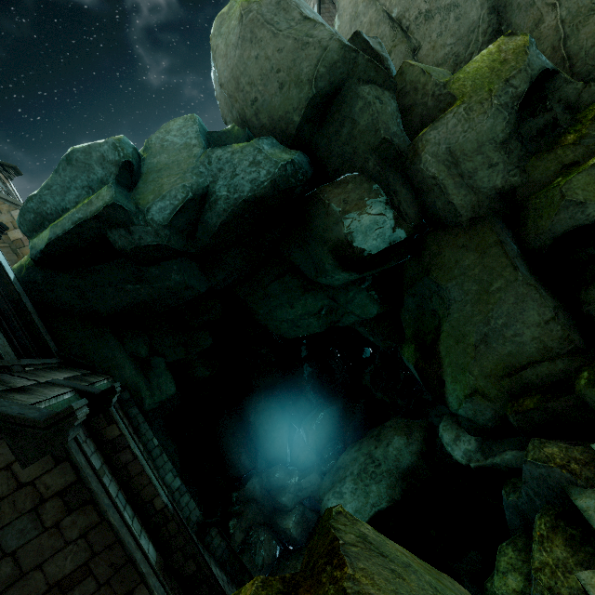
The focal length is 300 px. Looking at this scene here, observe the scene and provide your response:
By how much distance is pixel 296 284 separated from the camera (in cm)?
1337

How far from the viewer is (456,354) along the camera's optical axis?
865cm

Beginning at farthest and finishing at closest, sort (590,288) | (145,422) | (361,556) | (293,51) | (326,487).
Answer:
(326,487) > (145,422) > (293,51) > (590,288) > (361,556)

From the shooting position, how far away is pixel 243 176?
8.87 meters

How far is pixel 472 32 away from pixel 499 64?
3962mm

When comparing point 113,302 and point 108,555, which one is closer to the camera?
point 108,555

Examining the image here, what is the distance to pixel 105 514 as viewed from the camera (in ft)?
13.5

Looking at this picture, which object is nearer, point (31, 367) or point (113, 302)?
point (31, 367)

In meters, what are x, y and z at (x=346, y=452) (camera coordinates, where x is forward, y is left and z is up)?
(14.50, -2.38, -7.54)

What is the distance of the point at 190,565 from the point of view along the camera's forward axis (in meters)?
6.91

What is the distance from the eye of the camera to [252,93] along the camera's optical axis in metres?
8.84

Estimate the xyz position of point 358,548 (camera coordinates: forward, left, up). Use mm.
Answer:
(2400, -491, -2022)

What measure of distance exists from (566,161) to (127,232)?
11995 mm

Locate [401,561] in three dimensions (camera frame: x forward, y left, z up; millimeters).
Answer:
(2607, -909, -2310)

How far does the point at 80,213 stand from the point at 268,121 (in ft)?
19.9

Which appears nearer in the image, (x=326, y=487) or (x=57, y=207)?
(x=57, y=207)

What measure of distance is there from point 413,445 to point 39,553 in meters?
12.4

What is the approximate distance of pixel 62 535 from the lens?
3914 millimetres

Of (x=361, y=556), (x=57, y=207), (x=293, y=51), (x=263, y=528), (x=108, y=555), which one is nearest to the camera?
(x=361, y=556)

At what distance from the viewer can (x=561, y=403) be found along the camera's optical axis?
6723 millimetres

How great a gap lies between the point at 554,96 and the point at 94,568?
13982mm

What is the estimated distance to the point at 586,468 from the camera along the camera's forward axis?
5.77 meters

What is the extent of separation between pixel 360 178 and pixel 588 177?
17.3 ft
